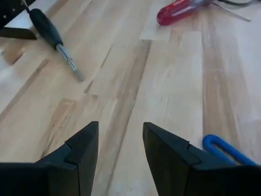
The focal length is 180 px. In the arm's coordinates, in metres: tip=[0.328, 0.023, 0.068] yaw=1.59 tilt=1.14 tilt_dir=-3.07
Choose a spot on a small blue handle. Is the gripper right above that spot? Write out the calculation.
Small blue handle: pixel (224, 147)
Going straight down, the gripper lands at: (125, 170)
Offset right in the image ~ 0.086 m
Offset up in the image ~ 0.013 m
Image right, in the arm's axes = (cos(yaw), sin(yaw)) = (cos(1.59), sin(1.59)) = (-0.019, 1.000)
Image up, in the arm's axes = (-sin(yaw), cos(yaw)) = (-1.000, -0.019)
Move = offset right * image right + offset up * image up = 0.086 * (-0.019, 1.000) + 0.013 * (-1.000, -0.019) = (-0.015, 0.086) m
Goal = tip + move = (0.328, 0.023) + (-0.015, 0.086) = (0.313, 0.109) m
Distance to move = sqrt((-0.015)**2 + 0.086**2) = 0.087 m
Lined up (within 0.02 m)? 0.087 >= 0.02, so no
